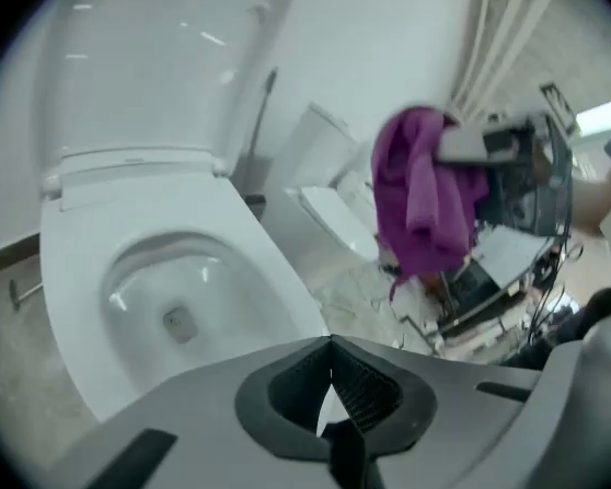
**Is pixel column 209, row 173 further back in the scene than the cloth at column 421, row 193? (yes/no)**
yes

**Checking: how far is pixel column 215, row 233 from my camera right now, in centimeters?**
Roughly 32.2 centimeters.

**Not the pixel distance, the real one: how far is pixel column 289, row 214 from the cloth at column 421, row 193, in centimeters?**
It comes to 64.9 centimeters.

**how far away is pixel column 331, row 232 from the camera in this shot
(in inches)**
Estimated at 25.5 inches.

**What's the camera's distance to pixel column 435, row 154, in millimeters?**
Close to 100 millimeters.

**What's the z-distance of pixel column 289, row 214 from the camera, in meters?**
I'd estimate 0.722 meters.

